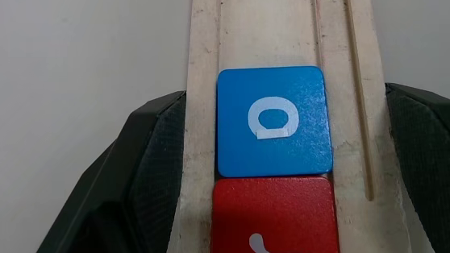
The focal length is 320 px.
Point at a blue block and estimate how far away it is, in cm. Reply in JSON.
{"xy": [272, 128], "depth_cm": 8.7}
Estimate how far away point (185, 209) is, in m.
0.085
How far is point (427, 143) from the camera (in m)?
0.078
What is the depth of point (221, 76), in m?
0.094
